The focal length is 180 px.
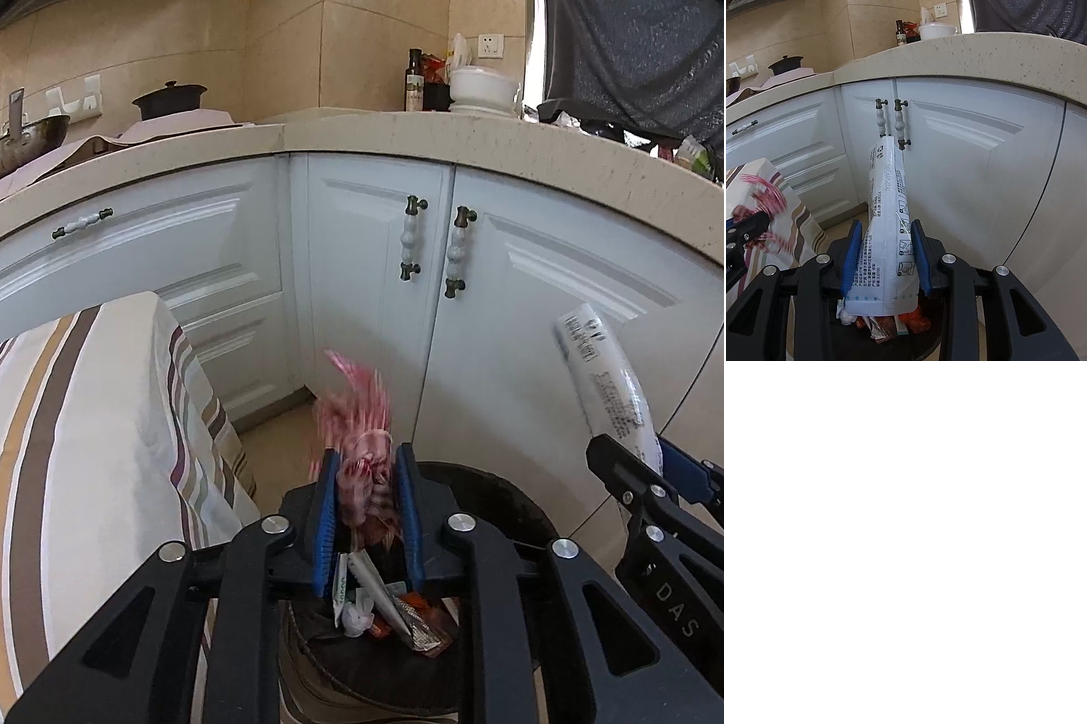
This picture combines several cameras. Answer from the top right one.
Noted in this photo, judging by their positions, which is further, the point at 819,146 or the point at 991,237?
the point at 819,146

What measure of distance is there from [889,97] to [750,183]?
1.189ft

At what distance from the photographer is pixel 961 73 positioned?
20.4cm

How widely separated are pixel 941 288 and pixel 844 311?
369 millimetres

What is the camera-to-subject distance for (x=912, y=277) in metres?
0.094

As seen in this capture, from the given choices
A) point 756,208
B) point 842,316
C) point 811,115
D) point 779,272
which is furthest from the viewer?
point 811,115

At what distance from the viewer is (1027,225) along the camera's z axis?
233 mm

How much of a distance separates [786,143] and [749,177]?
1.289ft

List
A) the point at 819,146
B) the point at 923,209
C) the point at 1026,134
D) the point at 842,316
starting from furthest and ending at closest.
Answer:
the point at 819,146
the point at 923,209
the point at 842,316
the point at 1026,134

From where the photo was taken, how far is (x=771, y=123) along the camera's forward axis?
0.520 m

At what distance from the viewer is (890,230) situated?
10.0 cm

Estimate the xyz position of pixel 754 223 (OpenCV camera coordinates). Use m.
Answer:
(-0.118, 0.034, 0.100)

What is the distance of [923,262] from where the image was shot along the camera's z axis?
7.7 centimetres

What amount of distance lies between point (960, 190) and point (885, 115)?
0.850ft

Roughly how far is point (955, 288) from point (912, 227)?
0.053 m

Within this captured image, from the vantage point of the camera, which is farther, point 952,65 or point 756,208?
point 756,208

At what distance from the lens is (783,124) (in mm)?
558

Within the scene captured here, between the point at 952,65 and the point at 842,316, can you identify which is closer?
the point at 952,65

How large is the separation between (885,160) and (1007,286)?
111 mm

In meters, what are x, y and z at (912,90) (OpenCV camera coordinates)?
(0.016, -0.180, 0.331)

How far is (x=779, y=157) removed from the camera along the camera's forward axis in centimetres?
60.2

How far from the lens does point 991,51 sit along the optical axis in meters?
0.150

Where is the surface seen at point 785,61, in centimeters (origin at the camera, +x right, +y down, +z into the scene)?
(-58.5, -61.0, 60.4)
